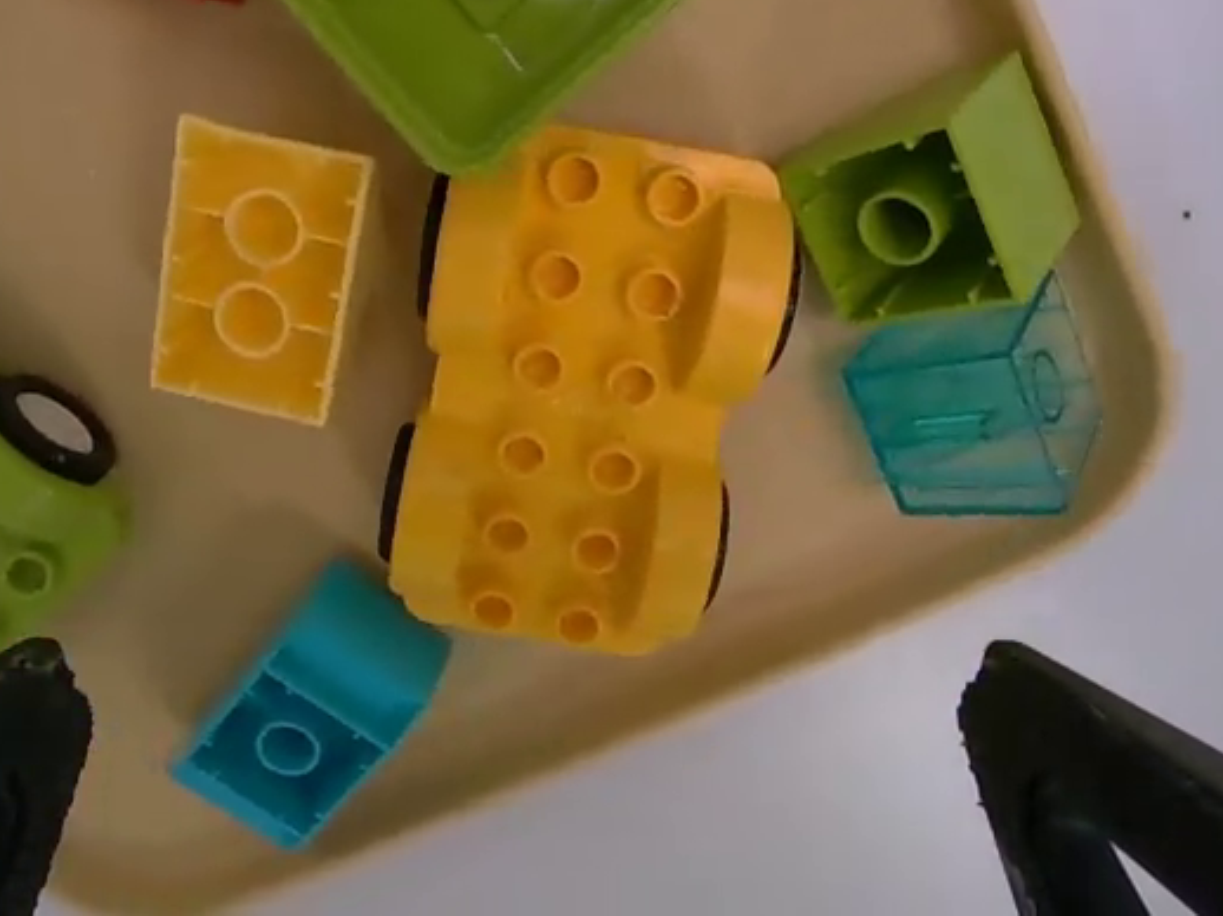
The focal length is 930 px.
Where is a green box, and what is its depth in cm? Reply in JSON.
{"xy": [468, 22], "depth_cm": 14.6}
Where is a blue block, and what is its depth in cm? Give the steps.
Pixel: (305, 707)
Endpoints: (253, 662), (379, 762)
Size in the image = √((379 - 253)² + (762 - 662)²) = 161 px
True size ≈ 3.3 cm
Depth = focal length × true size / size in the image = 930 × 3.3 / 161 = 19.1 cm
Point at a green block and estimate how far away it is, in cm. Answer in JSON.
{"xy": [933, 208], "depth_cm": 14.6}
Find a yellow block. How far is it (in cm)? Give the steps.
Pixel: (256, 267)
Endpoints: (230, 403), (276, 141)
Size in the image = √((276 - 230)² + (403 - 141)²) = 266 px
True size ≈ 4.7 cm
Depth = focal length × true size / size in the image = 930 × 4.7 / 266 = 16.4 cm
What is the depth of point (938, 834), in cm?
21.6
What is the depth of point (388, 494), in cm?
16.6
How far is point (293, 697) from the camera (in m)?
0.185
